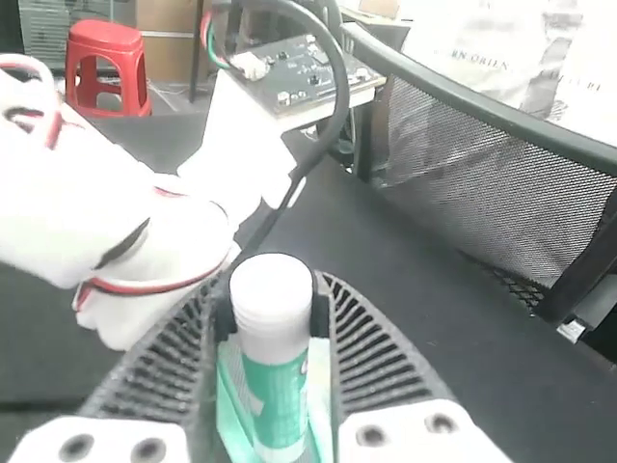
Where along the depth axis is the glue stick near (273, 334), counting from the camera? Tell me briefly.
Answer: Maybe 0.118m.
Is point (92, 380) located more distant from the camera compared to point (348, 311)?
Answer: yes
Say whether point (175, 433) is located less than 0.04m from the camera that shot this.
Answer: no
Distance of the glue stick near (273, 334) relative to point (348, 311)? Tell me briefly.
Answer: It comes to 0.022m.
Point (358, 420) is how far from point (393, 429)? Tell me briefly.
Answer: Roughly 0.006m in a straight line.
